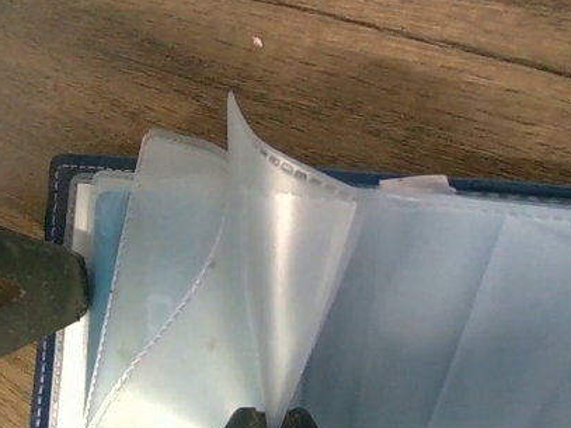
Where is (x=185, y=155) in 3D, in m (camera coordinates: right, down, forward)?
(-0.023, -0.013, 0.126)

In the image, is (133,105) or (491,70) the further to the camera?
(133,105)

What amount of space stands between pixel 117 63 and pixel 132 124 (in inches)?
0.65

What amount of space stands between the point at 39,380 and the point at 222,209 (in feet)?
0.228

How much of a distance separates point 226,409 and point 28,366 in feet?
0.218

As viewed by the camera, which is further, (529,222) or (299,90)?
(299,90)

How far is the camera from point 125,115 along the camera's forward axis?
13.6cm

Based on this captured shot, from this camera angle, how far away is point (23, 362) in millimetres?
144

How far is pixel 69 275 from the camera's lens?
120mm

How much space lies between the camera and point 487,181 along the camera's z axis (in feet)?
0.343

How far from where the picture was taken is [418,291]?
0.101 metres

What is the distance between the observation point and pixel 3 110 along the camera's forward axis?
5.94 inches

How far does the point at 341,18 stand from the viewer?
118mm

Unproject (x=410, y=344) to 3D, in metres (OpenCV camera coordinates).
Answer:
(0.023, 0.024, 0.101)

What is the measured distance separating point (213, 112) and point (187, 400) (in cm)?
6.5

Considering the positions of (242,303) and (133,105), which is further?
(133,105)

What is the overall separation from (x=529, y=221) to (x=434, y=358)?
0.098 feet

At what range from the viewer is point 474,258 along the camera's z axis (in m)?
0.099

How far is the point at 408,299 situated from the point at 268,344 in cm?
2.8

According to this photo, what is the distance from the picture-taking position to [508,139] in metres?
0.105

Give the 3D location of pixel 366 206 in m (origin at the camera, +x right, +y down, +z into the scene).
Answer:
(0.016, -0.001, 0.107)
